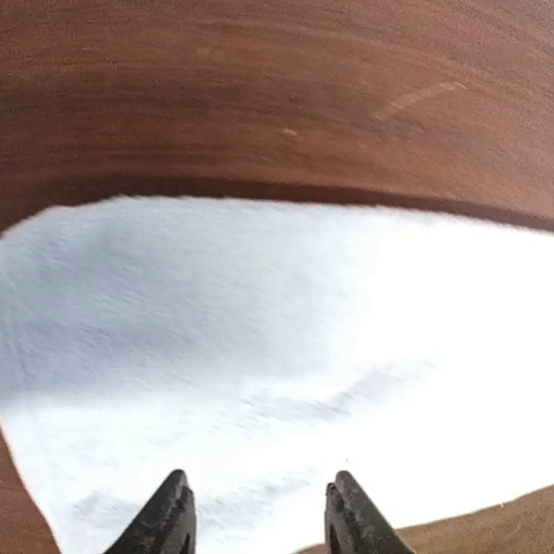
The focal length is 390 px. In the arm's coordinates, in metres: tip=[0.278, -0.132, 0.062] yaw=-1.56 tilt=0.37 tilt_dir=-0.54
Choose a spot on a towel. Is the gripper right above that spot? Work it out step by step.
Towel: pixel (257, 346)
Spot straight below the gripper: (232, 411)
Offset right in the image ≈ 0.009 m
Offset up in the image ≈ 0.026 m
Image right, in the arm's axes = (cos(yaw), sin(yaw)) = (cos(-1.56), sin(-1.56)) = (0.011, -1.000)
Image up, in the arm's axes = (-sin(yaw), cos(yaw)) = (1.000, 0.011)
Move = offset right * image right + offset up * image up = 0.009 * (0.011, -1.000) + 0.026 * (1.000, 0.011) = (0.026, -0.009) m
New position = tip + move = (0.278, -0.132) + (0.026, -0.009) = (0.304, -0.141) m
Distance to move = sqrt(0.026^2 + (-0.009)^2) = 0.028 m
Lined up (within 0.02 m)? 0.028 >= 0.02, so no
